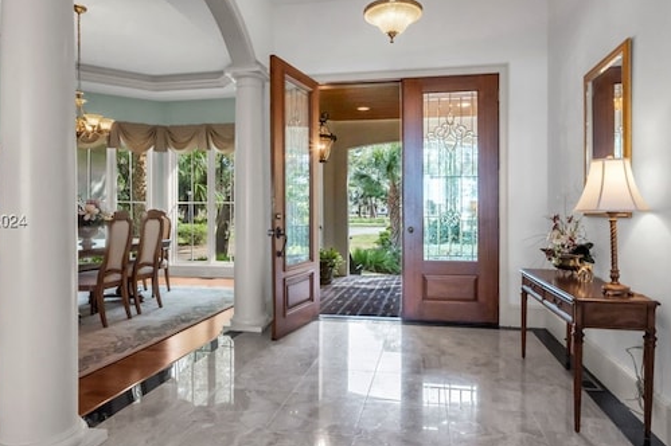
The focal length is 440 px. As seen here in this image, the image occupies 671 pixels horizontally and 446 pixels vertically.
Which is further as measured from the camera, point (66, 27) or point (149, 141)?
point (149, 141)

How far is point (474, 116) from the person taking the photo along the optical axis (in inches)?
175

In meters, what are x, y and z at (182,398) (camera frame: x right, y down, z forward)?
(-0.96, 1.10, 2.77)

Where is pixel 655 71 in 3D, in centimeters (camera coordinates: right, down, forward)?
(170, -80, 225)

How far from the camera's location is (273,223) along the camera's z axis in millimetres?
3880

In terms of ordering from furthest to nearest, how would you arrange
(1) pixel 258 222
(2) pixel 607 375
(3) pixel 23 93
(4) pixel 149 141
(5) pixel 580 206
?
1. (4) pixel 149 141
2. (1) pixel 258 222
3. (2) pixel 607 375
4. (5) pixel 580 206
5. (3) pixel 23 93

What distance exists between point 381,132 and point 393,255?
102 inches

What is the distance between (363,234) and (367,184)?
4.75 feet

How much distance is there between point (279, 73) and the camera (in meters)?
3.91

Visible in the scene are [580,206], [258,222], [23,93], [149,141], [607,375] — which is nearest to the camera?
[23,93]

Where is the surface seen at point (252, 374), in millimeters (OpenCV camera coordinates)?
(-597, 1093, 3169)

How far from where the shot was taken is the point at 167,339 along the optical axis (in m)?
4.08

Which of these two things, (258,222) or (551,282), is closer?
(551,282)

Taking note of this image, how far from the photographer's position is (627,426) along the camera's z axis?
2.28 meters

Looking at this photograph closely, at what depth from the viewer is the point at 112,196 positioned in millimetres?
8007

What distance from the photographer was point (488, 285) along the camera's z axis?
440cm

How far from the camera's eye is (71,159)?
6.98 feet

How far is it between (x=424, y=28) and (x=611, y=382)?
3589 millimetres

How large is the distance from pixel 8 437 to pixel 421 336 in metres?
3.07

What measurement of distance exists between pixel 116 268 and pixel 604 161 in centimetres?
451

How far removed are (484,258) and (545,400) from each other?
6.34ft

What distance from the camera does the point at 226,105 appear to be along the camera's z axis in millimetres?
7942
